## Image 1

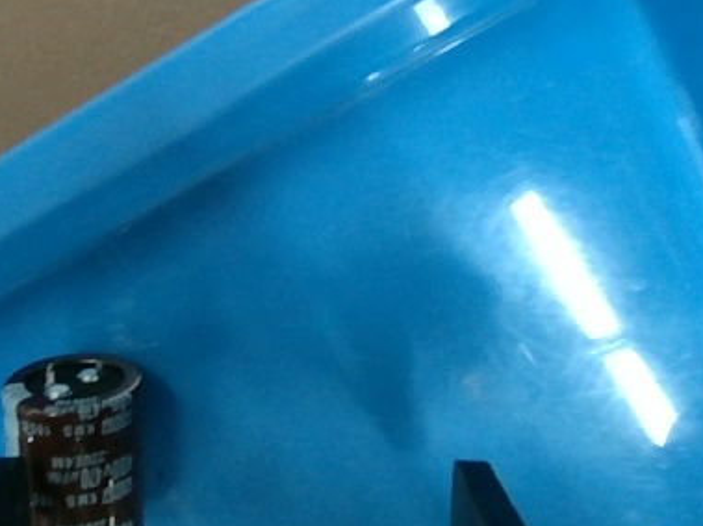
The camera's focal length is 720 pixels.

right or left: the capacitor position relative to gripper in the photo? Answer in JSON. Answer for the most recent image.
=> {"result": "left"}
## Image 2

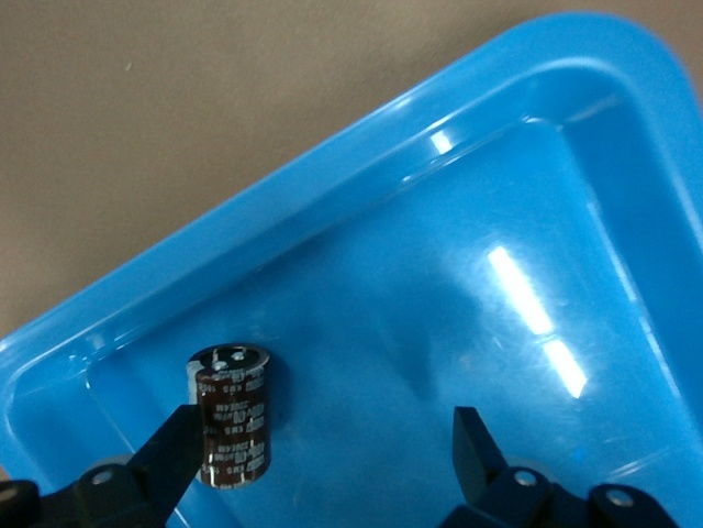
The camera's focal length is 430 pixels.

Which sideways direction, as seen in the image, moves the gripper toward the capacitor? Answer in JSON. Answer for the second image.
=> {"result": "left"}
